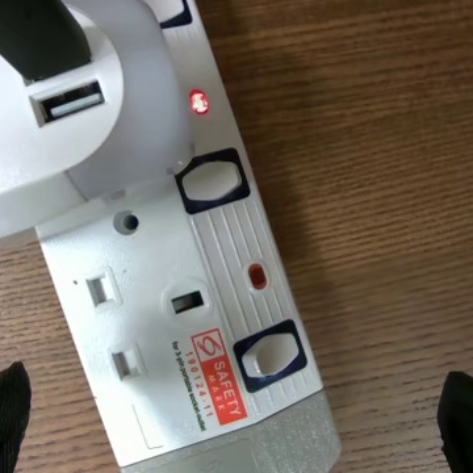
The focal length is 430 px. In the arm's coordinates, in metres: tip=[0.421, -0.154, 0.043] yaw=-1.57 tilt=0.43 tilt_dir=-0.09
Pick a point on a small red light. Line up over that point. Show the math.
Small red light: at (199, 103)
Spot straight below the gripper: (231, 356)
Offset right in the image ≈ -0.009 m
Offset up in the image ≈ 0.072 m
Image right, in the arm's axes = (cos(yaw), sin(yaw)) = (cos(-1.57), sin(-1.57)) = (0.001, -1.000)
Image up, in the arm's axes = (-sin(yaw), cos(yaw)) = (1.000, 0.001)
Move = offset right * image right + offset up * image up = -0.009 * (0.001, -1.000) + 0.072 * (1.000, 0.001) = (0.072, 0.009) m
Target = tip + move = (0.421, -0.154) + (0.072, 0.009) = (0.493, -0.145) m
Distance to move = sqrt(0.072^2 + 0.009^2) = 0.073 m
Lined up to begin with (within 0.02 m)? 0.073 >= 0.02, so no
